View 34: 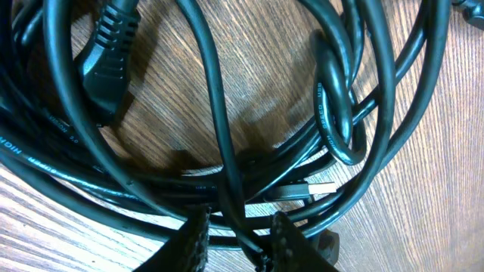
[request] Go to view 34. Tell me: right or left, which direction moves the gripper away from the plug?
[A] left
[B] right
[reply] B
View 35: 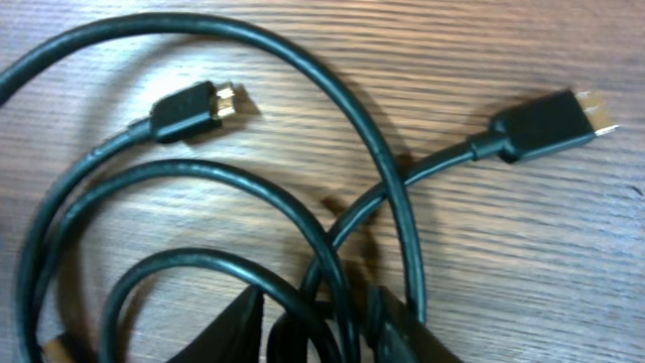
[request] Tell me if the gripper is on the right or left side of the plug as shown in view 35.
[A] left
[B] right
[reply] B
